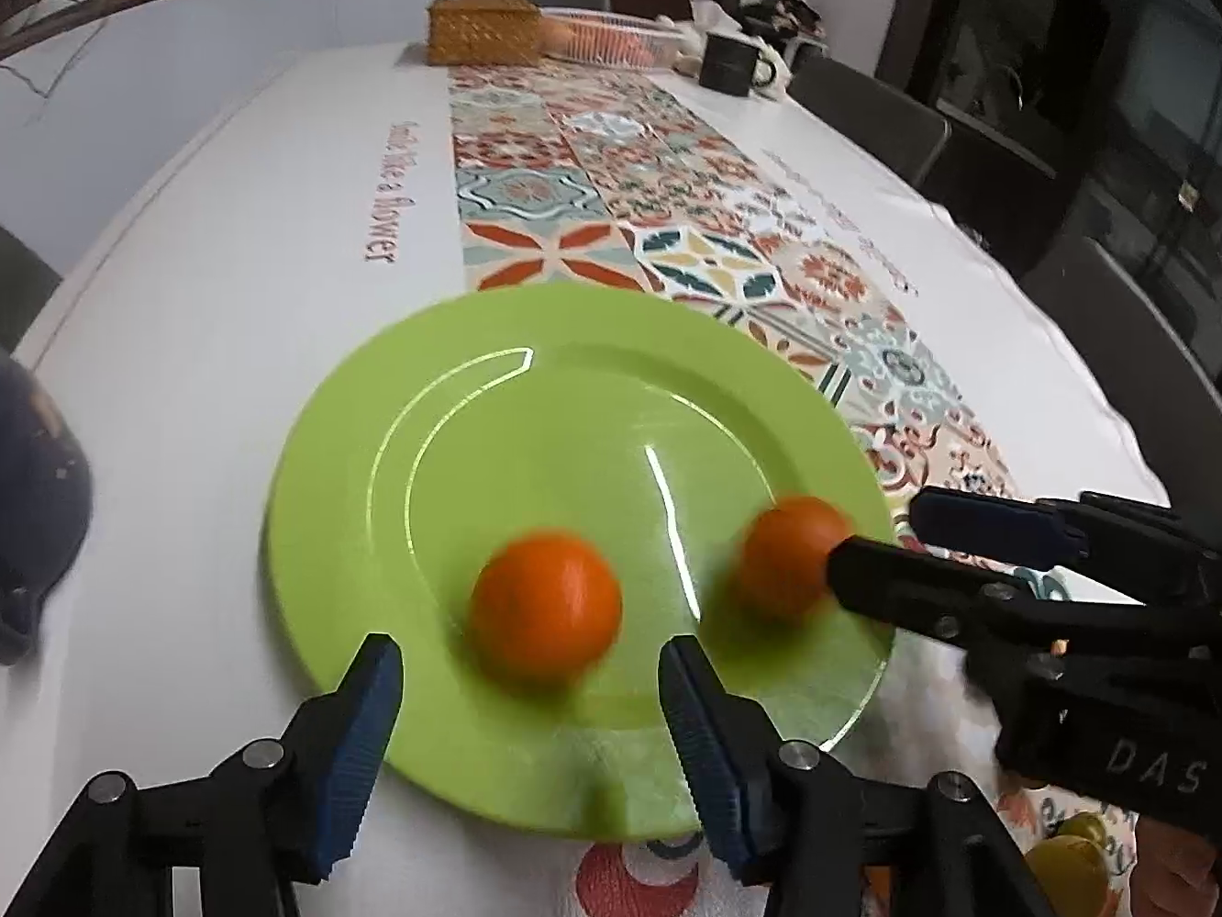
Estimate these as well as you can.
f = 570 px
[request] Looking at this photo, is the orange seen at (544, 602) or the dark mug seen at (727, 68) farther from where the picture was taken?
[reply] The more distant is the dark mug.
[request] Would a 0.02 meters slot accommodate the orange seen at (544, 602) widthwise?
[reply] no
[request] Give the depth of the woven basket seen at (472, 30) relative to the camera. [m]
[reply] That's 0.569 meters.
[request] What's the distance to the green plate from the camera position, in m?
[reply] 0.218 meters.
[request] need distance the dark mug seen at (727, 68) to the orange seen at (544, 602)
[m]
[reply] Around 0.877 meters.
